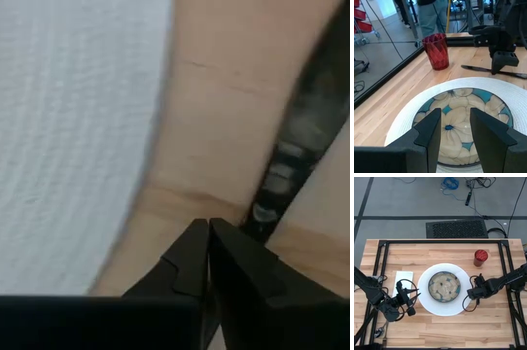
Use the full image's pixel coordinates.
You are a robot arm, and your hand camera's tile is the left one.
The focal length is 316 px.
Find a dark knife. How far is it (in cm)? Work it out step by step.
Location: (321, 116)
Edges: (290, 98), (342, 125)
Apparent span = sqrt((342 - 290)**2 + (125 - 98)**2) = 59 px
True span ~ 2.0 cm
Distance from the camera = focal length * true span / apparent span = 316 * 2.0 / 59 = 10.7 cm
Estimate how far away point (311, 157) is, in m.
0.110
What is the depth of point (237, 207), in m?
0.114
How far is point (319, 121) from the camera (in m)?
0.109
